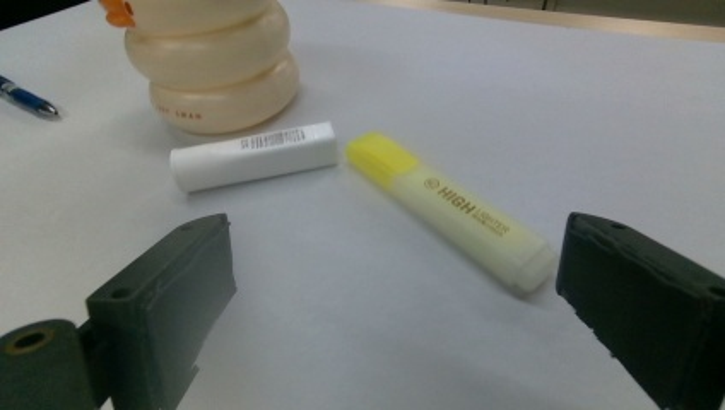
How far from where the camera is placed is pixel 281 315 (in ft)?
0.492

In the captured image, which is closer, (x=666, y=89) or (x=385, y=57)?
(x=666, y=89)

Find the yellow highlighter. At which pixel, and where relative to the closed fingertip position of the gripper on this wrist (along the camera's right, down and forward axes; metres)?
(457,209), offset (0.034, -0.004, 0.053)

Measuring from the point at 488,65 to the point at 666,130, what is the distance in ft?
0.419

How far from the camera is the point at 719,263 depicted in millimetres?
152

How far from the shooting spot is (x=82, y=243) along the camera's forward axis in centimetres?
18.6

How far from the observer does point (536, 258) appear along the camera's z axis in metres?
0.144

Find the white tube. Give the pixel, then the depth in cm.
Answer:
(252, 154), 19.7 cm

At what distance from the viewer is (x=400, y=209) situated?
187 mm

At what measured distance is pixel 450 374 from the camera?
0.423ft

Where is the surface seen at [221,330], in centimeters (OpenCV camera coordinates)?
(-5.6, 5.0, 14.7)

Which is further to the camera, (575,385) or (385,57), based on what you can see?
(385,57)

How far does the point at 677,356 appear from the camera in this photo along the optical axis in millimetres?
64

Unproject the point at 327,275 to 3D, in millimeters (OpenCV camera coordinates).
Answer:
(-15, 31, 161)

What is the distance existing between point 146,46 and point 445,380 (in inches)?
8.74

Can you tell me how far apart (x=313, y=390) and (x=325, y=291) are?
0.040 meters

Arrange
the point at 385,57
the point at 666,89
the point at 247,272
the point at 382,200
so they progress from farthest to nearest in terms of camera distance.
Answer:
1. the point at 385,57
2. the point at 666,89
3. the point at 382,200
4. the point at 247,272

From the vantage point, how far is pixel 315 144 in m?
0.202

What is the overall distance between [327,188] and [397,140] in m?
0.058
